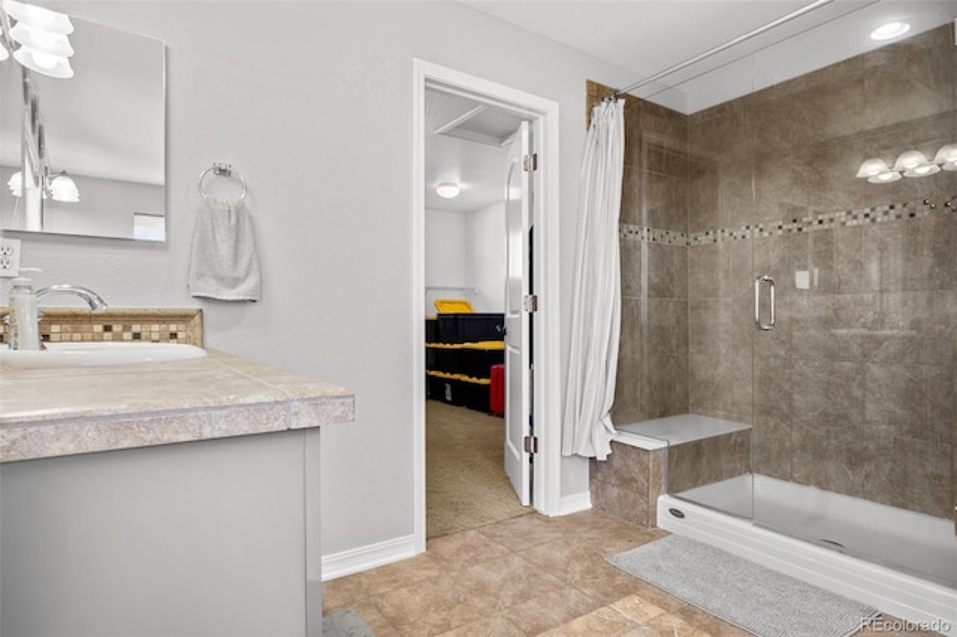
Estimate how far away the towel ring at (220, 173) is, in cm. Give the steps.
Opposite edges: (197, 185), (246, 185)
True span ≈ 17.6 cm
Apparent span = 246 - 197 = 49 px
Focal length ≈ 540 px
Depth = focal length × true span / apparent span = 540 × 17.6 / 49 = 194.0 cm
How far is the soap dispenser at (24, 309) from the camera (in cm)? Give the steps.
Opposite edges: (22, 268), (24, 350)
True span ≈ 20.4 cm
Apparent span = √((24 - 22)² + (350 - 268)²) = 82 px
Depth = focal length × true span / apparent span = 540 × 20.4 / 82 = 134.3 cm
